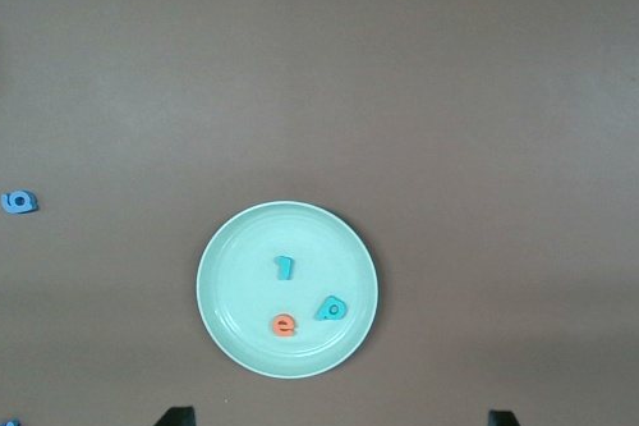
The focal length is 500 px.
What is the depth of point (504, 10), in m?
0.524
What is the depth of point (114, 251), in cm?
56.4
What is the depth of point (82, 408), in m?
0.590
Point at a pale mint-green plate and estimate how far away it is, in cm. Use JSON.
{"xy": [249, 283], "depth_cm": 55.9}
